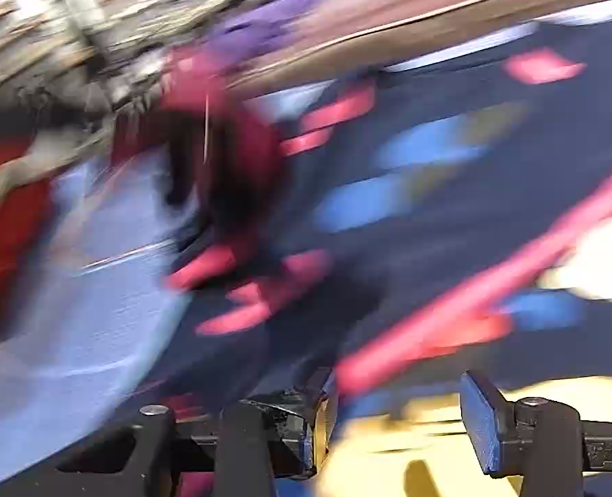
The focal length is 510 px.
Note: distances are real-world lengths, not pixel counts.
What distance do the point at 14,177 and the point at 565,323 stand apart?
2.101ft

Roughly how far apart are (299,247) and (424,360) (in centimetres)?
15.9

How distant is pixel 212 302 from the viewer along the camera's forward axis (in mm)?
382

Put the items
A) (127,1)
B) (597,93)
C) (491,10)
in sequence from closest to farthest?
(597,93) < (491,10) < (127,1)

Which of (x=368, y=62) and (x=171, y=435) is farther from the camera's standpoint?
(x=368, y=62)

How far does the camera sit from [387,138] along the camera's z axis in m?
0.440

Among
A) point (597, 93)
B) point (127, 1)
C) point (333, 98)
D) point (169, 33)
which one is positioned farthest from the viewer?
point (127, 1)

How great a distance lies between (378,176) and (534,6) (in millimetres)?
655

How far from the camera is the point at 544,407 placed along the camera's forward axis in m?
0.086

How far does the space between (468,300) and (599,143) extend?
0.470 ft

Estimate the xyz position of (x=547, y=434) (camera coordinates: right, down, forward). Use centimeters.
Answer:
(4.0, 3.2, 7.5)

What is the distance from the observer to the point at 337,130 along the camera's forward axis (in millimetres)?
482

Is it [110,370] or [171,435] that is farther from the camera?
[110,370]

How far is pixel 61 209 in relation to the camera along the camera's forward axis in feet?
2.197

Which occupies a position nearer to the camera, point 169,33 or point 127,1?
point 169,33

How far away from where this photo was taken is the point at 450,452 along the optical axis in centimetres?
20.5

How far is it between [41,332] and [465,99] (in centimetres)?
50.7

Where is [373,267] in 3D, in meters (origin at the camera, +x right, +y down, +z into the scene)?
(0.043, 0.012, 0.324)

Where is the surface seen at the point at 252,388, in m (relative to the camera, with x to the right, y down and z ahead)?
(-0.033, 0.082, 0.297)

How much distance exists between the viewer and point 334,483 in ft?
0.730

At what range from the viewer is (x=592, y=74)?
344mm

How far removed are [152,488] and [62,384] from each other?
41.6cm

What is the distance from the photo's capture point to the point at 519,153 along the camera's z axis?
33.0 cm
